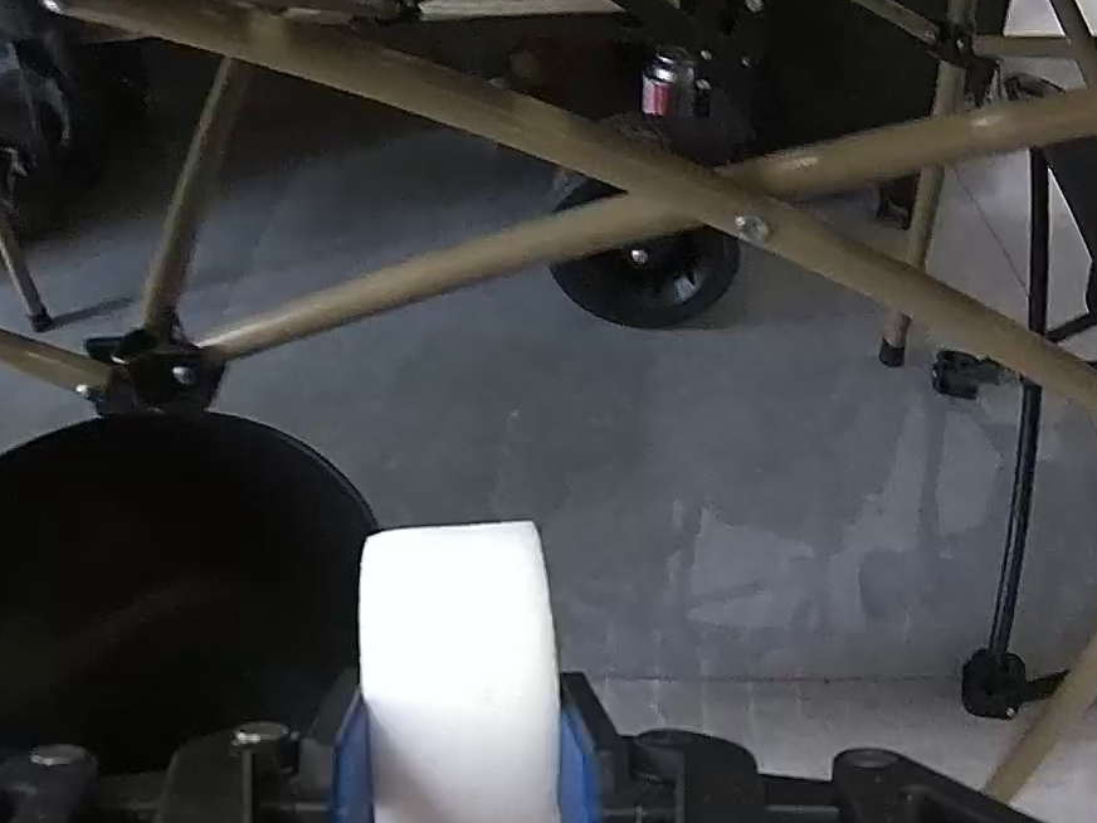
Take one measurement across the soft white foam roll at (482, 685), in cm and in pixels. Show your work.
Real size: about 2.7 cm
Endpoints: (360, 690), (559, 683)
Apparent size = sqrt((559 - 360)^2 + (690 - 683)^2) = 199 px
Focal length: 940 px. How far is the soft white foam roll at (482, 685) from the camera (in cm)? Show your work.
Depth = focal length * real size / apparent size = 940 * 2.7 / 199 = 12.8 cm
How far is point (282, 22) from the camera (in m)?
0.214
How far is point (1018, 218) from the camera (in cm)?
91.9
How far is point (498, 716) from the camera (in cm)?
12.3
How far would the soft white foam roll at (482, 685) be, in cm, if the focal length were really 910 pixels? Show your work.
Depth = focal length * real size / apparent size = 910 * 2.7 / 199 = 12.3 cm
